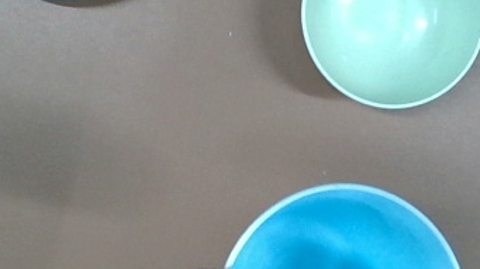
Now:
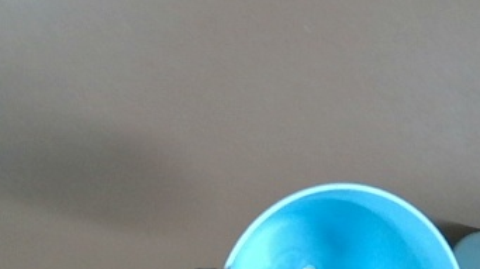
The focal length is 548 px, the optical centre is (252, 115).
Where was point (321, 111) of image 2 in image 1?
out of view
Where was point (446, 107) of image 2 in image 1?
out of view
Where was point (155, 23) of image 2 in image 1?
[353, 169]
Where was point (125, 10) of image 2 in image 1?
[324, 159]
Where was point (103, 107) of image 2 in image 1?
hidden
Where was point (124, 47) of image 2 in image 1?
hidden
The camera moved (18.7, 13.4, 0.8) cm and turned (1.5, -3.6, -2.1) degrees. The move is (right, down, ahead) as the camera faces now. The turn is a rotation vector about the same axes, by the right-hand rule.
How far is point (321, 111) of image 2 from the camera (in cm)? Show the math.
Same point in image 1: out of view, so can't triangulate
Depth: about 44.1 cm
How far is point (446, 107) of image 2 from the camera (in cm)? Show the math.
Same point in image 1: out of view, so can't triangulate
Depth: about 44.2 cm
